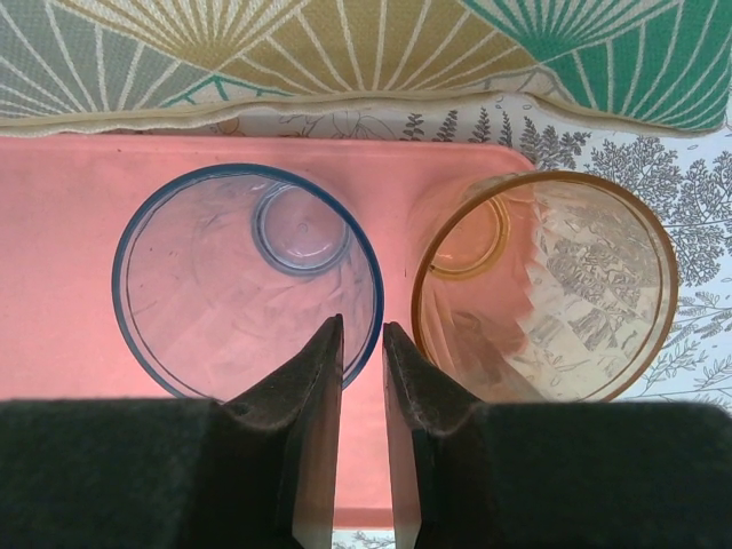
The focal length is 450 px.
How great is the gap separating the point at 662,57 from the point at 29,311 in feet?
1.199

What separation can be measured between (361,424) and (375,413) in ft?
0.043

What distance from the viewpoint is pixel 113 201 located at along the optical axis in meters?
0.267

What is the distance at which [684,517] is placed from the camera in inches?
1.19

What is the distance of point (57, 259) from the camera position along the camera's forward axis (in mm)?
276

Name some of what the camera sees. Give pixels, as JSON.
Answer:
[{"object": "blue-rimmed clear tumbler", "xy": [246, 286]}]

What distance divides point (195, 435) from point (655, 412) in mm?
36

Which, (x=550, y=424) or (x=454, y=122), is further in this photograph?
(x=454, y=122)

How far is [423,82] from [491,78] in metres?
0.027

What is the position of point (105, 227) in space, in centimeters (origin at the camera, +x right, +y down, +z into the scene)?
(-15.9, -2.8, 27.1)

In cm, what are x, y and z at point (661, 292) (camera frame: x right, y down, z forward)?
(9.2, 0.6, 14.0)

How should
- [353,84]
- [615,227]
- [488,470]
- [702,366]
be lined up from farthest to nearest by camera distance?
[702,366], [353,84], [615,227], [488,470]

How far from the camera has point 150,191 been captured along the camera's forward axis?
0.875 ft

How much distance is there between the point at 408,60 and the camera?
6.49 inches

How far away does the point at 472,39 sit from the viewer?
157mm

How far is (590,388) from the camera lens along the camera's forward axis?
15.3cm

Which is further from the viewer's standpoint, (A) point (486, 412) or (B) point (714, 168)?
(B) point (714, 168)

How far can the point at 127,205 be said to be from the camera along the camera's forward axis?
0.878ft
